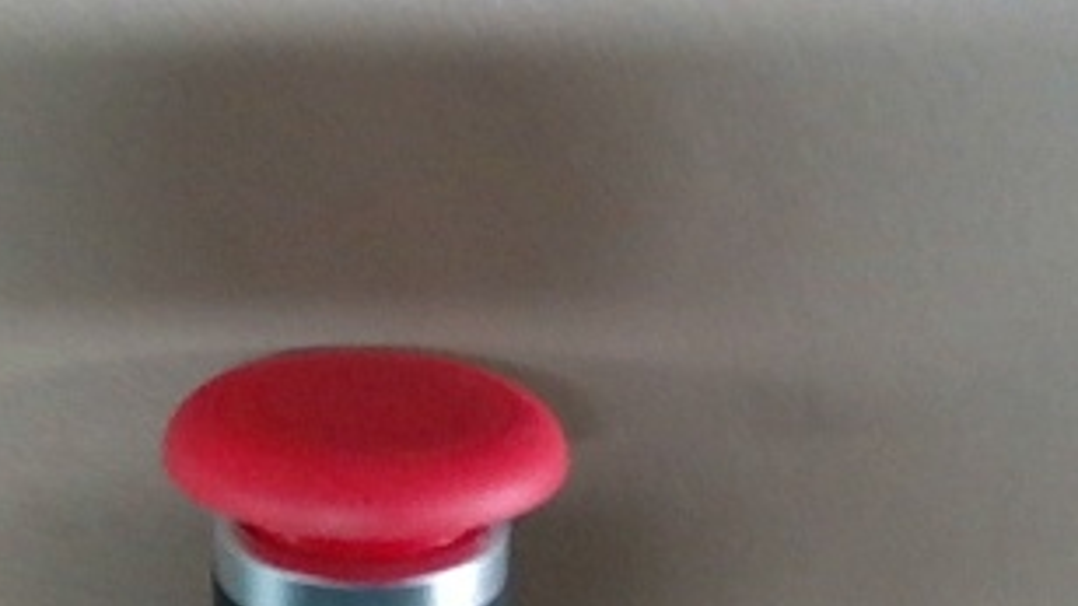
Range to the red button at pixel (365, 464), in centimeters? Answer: approximately 12.1 cm
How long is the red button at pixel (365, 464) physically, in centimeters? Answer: approximately 3.7 cm
